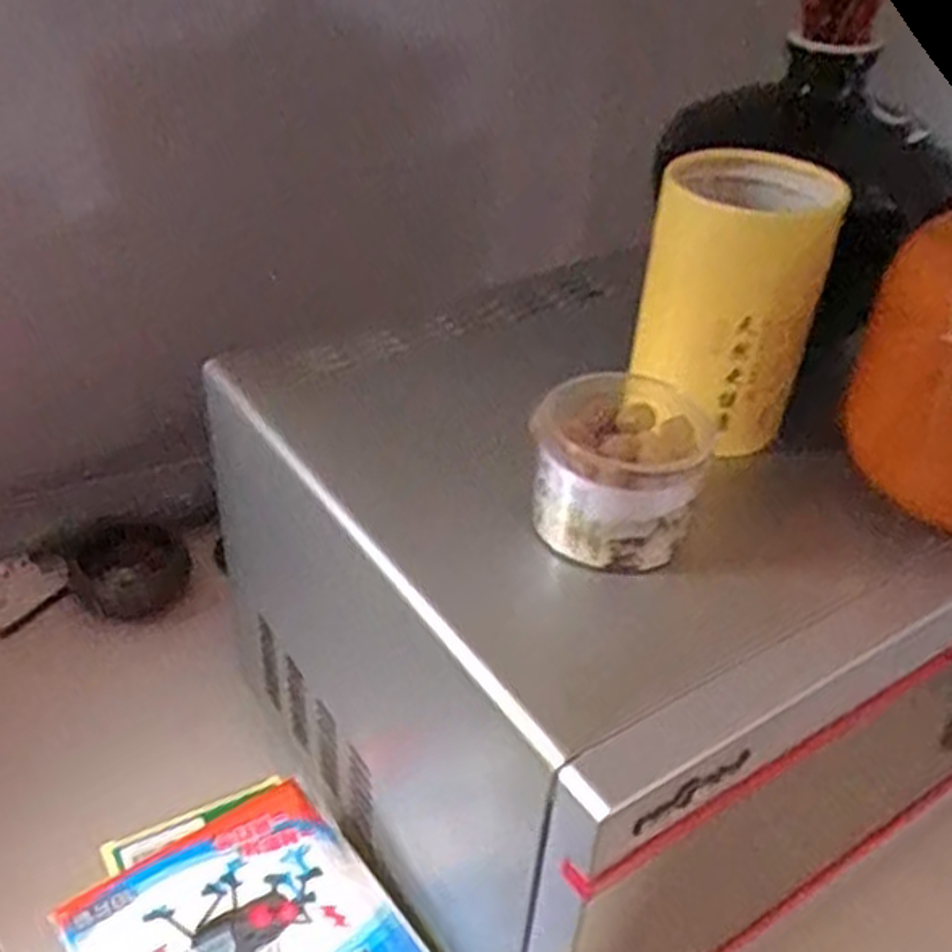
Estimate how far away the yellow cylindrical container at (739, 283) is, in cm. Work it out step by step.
Opposite edges: (803, 160), (715, 455)
True size ≈ 16.0 cm
Apparent size = √((803 - 715)² + (455 - 160)²) = 308 px
Focal length ≈ 1010 px
Distance from the camera = focal length × true size / apparent size = 1010 × 16.0 / 308 = 52.5 cm
